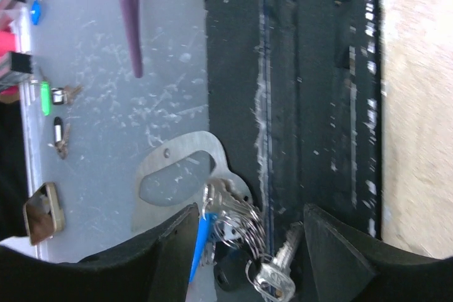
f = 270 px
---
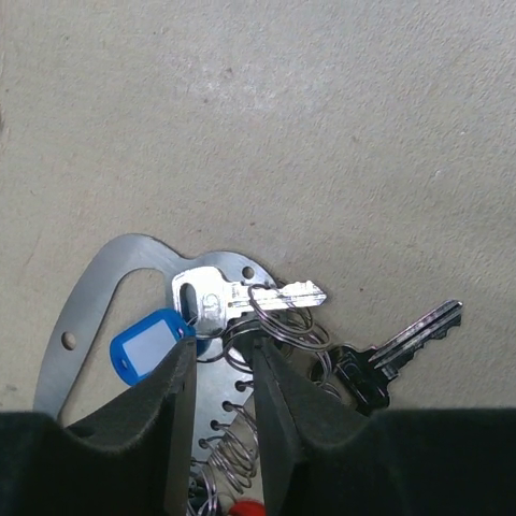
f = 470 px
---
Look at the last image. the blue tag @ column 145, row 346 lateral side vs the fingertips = left
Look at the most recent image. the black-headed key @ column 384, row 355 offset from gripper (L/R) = 1.9 in to the right
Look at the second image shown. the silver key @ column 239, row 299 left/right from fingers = 0.2 in to the right
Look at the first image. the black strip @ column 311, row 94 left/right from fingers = 1.3 in to the right
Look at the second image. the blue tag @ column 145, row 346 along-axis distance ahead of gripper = 0.7 in
